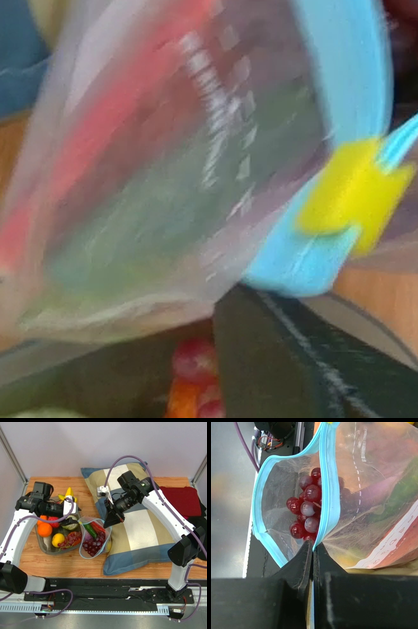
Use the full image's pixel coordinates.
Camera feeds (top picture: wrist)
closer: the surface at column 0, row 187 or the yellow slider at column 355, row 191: The yellow slider at column 355, row 191
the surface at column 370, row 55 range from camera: 11cm
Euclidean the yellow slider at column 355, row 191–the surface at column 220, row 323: 5cm
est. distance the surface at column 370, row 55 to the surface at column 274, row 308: 4cm
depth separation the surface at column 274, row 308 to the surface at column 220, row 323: 3cm
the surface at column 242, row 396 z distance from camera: 13cm
